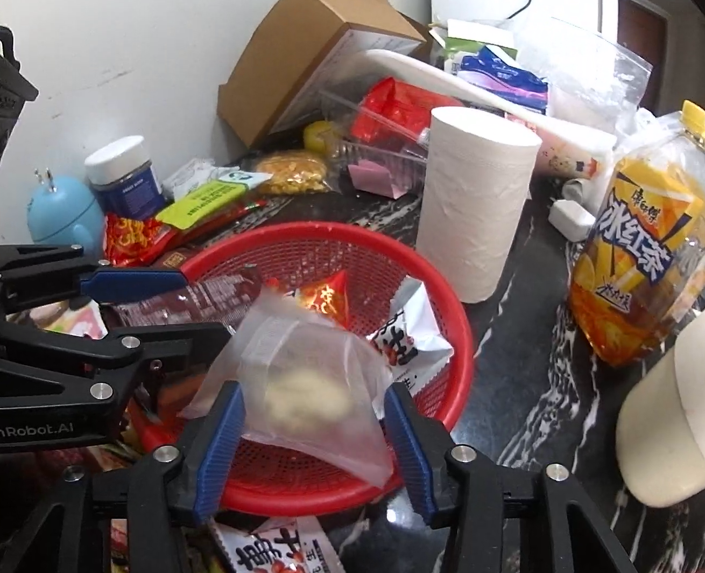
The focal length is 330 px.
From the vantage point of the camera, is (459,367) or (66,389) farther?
(459,367)

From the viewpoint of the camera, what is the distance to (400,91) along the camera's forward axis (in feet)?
1.17

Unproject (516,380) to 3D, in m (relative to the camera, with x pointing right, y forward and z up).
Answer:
(0.112, 0.199, -0.061)

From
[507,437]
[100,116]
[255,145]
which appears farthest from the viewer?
[255,145]

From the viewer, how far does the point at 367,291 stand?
0.724 feet

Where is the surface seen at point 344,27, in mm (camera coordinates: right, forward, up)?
(0, 263, 264)

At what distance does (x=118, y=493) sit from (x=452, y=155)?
0.722ft

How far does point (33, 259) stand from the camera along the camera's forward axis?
10.6 centimetres

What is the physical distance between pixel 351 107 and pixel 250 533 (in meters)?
0.39

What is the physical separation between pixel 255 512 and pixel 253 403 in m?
0.04

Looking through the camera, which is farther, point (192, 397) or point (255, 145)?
point (255, 145)

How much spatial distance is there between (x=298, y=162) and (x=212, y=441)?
34.6 centimetres

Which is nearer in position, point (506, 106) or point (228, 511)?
point (228, 511)

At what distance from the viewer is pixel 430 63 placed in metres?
0.48

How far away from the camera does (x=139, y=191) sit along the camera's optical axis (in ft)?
0.97

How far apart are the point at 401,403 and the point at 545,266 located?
25.9 cm

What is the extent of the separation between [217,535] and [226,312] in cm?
10.9

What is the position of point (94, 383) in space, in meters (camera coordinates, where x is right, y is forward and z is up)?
(-0.071, 0.068, -0.027)

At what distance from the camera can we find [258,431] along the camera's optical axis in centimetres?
11.3

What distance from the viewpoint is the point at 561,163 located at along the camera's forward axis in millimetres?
354

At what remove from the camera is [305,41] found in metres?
0.28

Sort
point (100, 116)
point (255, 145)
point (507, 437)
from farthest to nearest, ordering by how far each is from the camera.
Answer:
point (255, 145) > point (100, 116) > point (507, 437)

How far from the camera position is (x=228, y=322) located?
157mm
